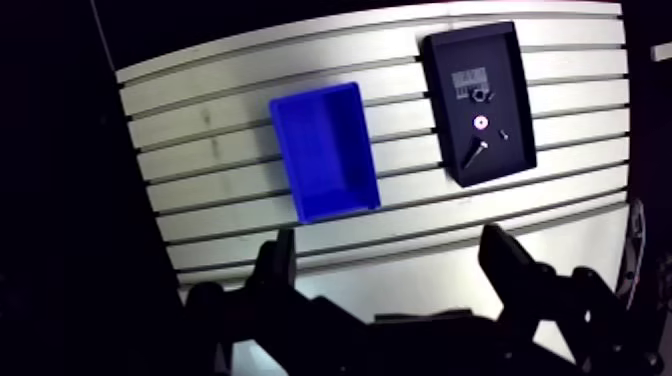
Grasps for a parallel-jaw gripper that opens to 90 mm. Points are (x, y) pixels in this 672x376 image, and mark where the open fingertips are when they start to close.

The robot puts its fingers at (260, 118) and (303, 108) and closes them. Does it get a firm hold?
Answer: No

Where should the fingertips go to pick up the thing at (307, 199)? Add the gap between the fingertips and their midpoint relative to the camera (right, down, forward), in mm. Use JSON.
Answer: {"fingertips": [[279, 163], [301, 158]], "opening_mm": 29, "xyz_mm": [-38, -38, 474]}

